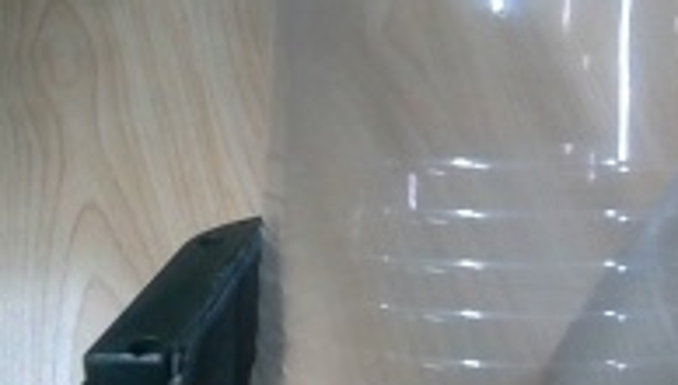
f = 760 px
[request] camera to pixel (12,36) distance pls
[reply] 30.1 centimeters.
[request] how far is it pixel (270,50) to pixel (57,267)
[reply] 11.1 centimeters.
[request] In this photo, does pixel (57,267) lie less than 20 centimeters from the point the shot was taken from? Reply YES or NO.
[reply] NO.
